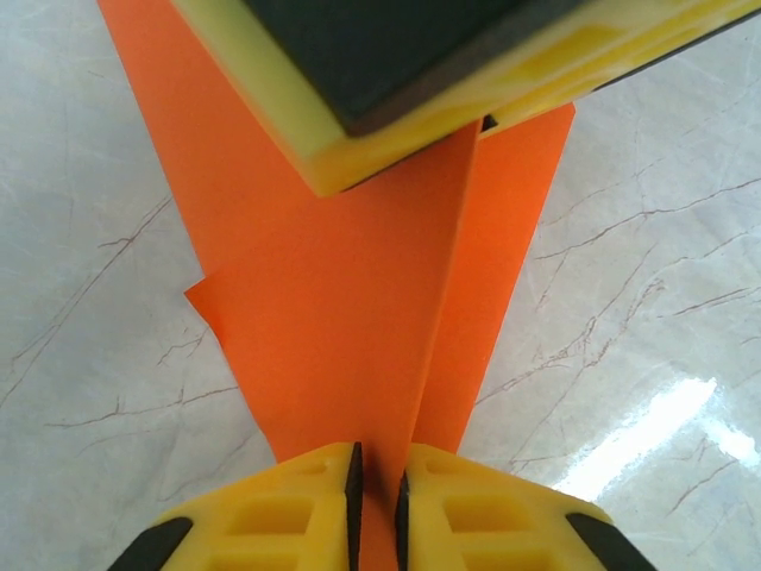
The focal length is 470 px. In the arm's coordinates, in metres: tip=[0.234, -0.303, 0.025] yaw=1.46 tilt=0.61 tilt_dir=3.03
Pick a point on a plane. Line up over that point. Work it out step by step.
Plane: at (346, 299)
Going straight down, the gripper lands at: (377, 463)
Error right in the picture ≈ -0.006 m
Error up in the picture ≈ 0.033 m
Picture right, in the arm's axes = (cos(yaw), sin(yaw)) = (cos(1.46), sin(1.46)) = (0.111, 0.994)
Picture up, in the arm's axes = (-sin(yaw), cos(yaw)) = (-0.994, 0.111)
Move = error right × picture right + error up × picture up = -0.006 × (0.111, 0.994) + 0.033 × (-0.994, 0.111) = (-0.033, -0.002) m
New position = tip + move = (0.234, -0.303) + (-0.033, -0.002) = (0.201, -0.305) m
Distance to move = √((-0.033)² + (-0.002)²) = 0.033 m
Lined up before moving (within 0.02 m)? 0.033 ≥ 0.02, so no
